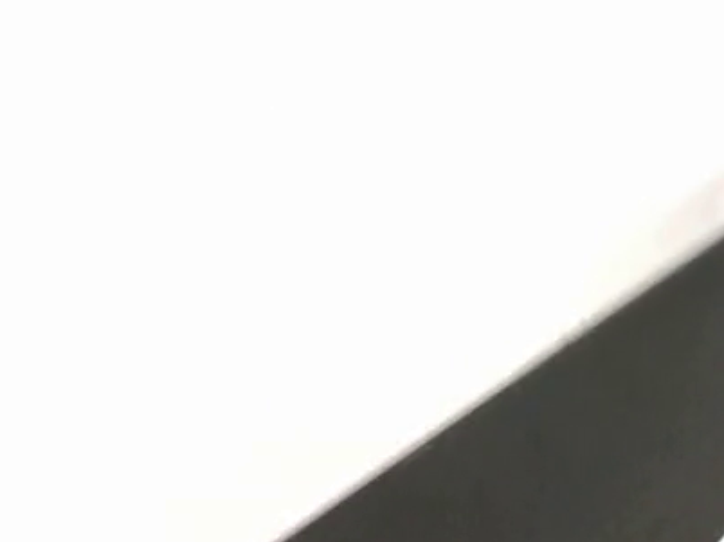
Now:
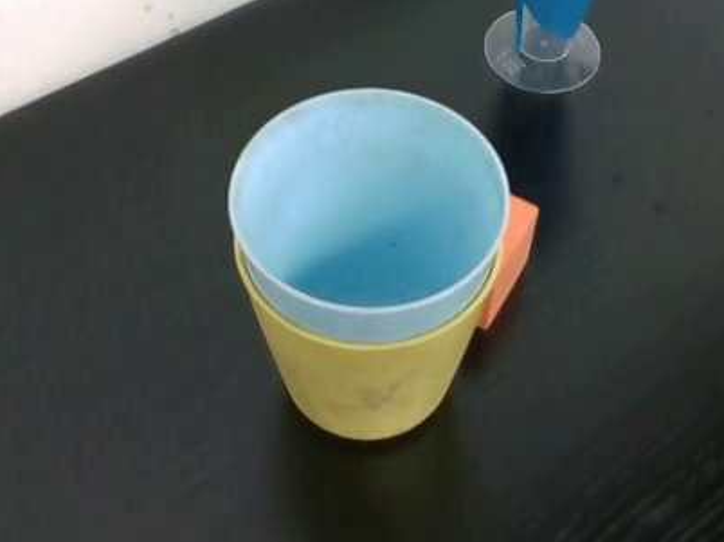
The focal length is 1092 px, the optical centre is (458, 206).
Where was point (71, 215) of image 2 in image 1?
[493, 529]
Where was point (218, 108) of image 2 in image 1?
[610, 409]
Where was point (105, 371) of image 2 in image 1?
out of view
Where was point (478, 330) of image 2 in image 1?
out of view
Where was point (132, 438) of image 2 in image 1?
out of view
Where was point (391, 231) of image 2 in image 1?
out of view
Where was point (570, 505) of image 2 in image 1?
out of view
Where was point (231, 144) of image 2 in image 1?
[627, 448]
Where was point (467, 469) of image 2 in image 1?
out of view
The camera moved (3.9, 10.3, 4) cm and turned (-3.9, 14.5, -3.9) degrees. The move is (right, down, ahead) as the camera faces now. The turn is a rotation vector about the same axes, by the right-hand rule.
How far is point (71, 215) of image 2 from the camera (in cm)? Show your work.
Match in image 1: (493, 529)
Lens distortion: small
Corrected for the turn = (493, 529) rotated by (3.9, -14.5, 3.9) degrees = (195, 449)
Parallax in y = 449 - 215 = 234 px
Pixels from centre = 449 - 206 = 243 px
Depth = (focal length · move down - pixels from centre · move ahead) / parallax = (1092 · 10.3 - 243 · 4) / 234 = (11247.6 - 972) / 234 = 10275.6 / 234 = 43.9 cm
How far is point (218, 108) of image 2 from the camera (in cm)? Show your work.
Match in image 1: (610, 409)
Lens distortion: small
Corrected for the turn = (610, 409) rotated by (3.9, -14.5, 3.9) degrees = (321, 333)
Parallax in y = 333 - 108 = 225 px
Pixels from centre = 333 - 206 = 127 px
Depth = (focal length · move down - pixels from centre · move ahead) / parallax = (1092 · 10.3 - 127 · 4) / 225 = (11247.6 - 508) / 225 = 10739.6 / 225 = 47.7 cm
